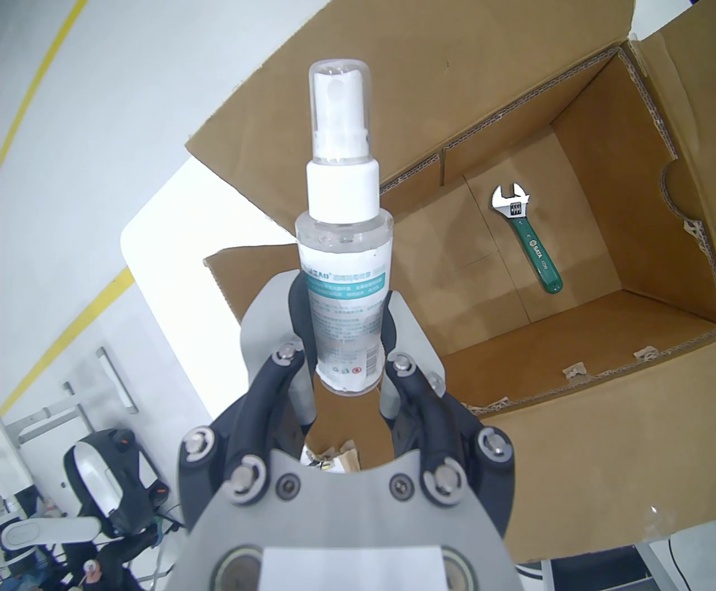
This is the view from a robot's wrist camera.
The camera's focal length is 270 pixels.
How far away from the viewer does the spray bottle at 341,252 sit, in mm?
Close to 99 millimetres.
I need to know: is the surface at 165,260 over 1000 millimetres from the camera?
no
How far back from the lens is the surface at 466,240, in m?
The camera is 0.365 metres from the surface at 466,240.
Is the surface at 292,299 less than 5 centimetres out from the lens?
no
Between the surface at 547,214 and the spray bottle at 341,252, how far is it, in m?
Around 0.354 metres.
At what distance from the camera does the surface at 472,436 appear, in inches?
Looks like 3.0 inches.
